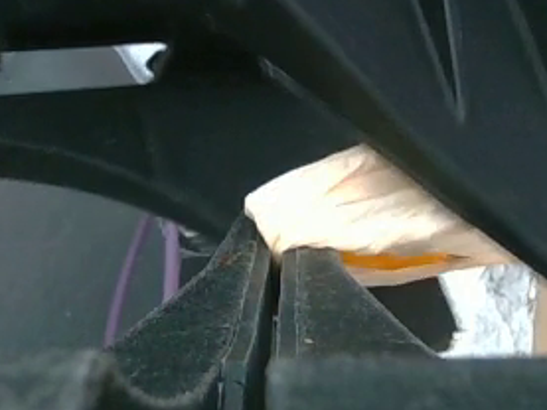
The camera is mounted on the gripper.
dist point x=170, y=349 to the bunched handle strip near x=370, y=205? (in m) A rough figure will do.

The distance is about 0.05 m.

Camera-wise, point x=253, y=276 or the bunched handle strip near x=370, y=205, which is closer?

That would be point x=253, y=276.

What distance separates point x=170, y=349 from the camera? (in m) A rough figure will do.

0.08 m or so.

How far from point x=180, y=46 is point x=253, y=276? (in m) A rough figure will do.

About 0.08 m, straight-line.

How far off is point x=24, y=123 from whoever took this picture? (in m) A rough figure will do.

Somewhere near 0.16 m.

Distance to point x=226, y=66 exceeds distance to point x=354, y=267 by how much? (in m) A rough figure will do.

Point x=226, y=66 sits 0.05 m further back.

